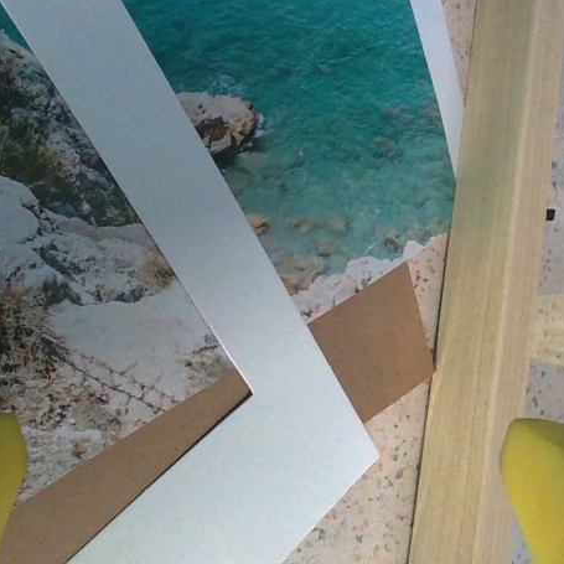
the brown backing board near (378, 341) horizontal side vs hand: right
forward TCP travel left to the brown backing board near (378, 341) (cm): 6.7
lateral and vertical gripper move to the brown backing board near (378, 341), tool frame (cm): 4.0 right and 2.4 down
